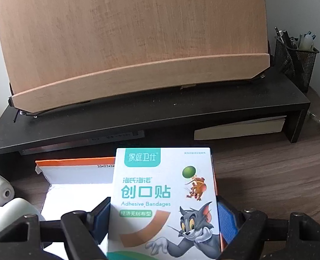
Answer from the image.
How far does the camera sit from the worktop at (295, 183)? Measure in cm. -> 24.5 centimetres
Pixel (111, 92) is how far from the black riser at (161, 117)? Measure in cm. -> 8.0 centimetres
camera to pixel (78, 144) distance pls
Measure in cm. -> 33.6 centimetres
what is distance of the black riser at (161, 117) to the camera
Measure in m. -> 0.257 metres
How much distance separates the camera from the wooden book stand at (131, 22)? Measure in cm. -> 25.9 centimetres
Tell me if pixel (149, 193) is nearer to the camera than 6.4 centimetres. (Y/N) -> N
